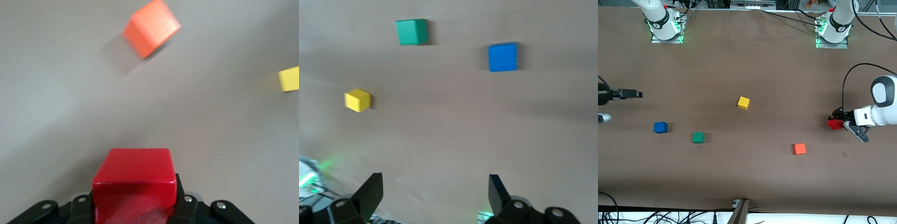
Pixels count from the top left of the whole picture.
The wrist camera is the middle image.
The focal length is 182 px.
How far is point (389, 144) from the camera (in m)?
0.648
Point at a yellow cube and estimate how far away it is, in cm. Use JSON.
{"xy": [358, 99], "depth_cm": 52.9}
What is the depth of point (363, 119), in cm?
63.4
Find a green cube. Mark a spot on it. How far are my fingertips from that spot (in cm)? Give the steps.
Where the fingertips would meet: at (437, 178), depth: about 16.4 cm
Green cube: at (411, 32), depth: about 38.1 cm
Ahead = object depth - fingertip depth = 38.1 - 16.4 = 21.7 cm
Right of the fingertips: about -6.9 cm
Down from the fingertips: about -23.0 cm
Total distance = sqrt(ahead^2 + right^2 + down^2) = sqrt(21.7^2 + (-6.9)^2 + (-23.0)^2) = 32.4 cm
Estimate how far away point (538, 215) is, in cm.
10.2
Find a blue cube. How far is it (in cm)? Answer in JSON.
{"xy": [502, 57], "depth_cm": 34.8}
